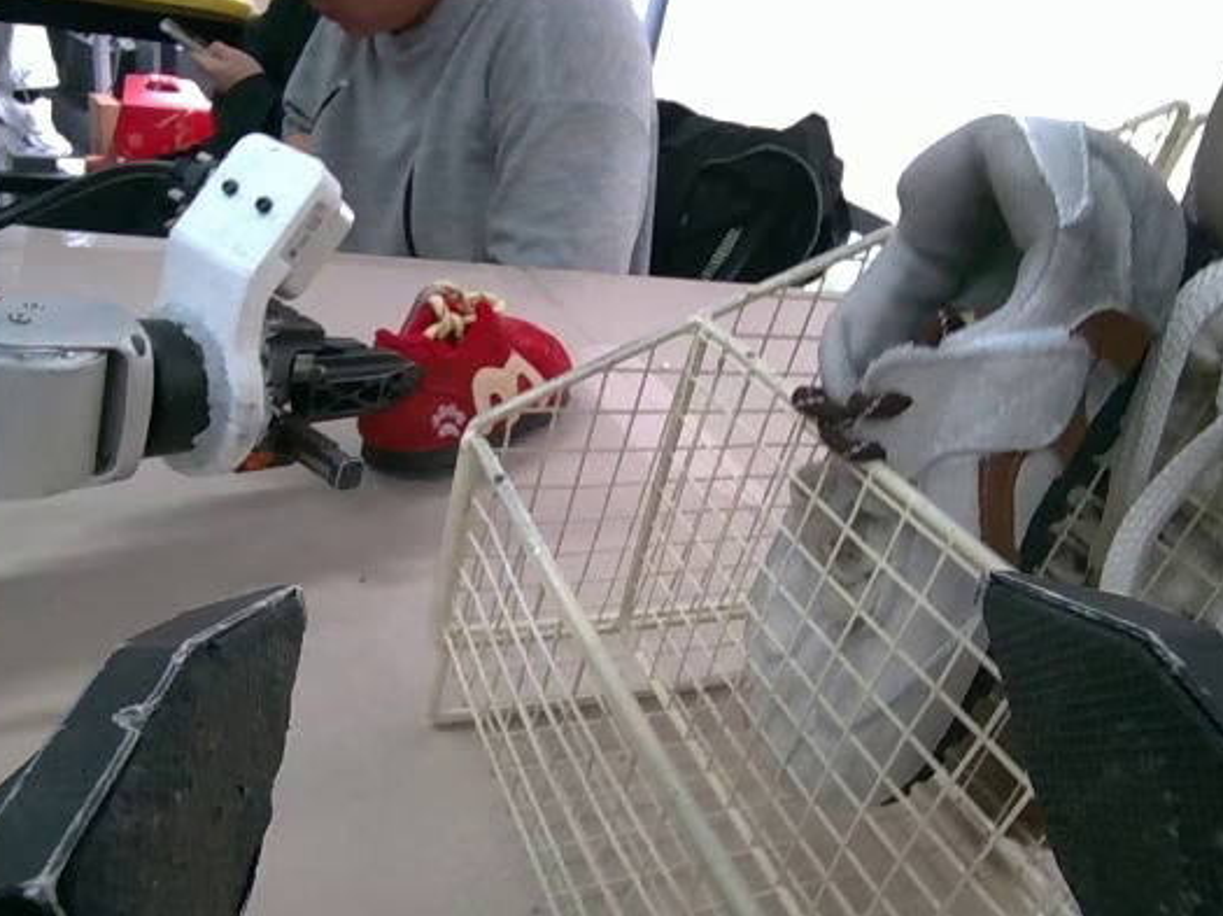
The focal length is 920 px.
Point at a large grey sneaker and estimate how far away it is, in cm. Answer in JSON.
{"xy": [1037, 227], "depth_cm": 17.3}
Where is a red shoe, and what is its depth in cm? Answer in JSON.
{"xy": [478, 355], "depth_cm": 40.9}
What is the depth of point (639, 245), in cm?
82.6
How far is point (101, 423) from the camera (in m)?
0.289
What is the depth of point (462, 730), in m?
0.298
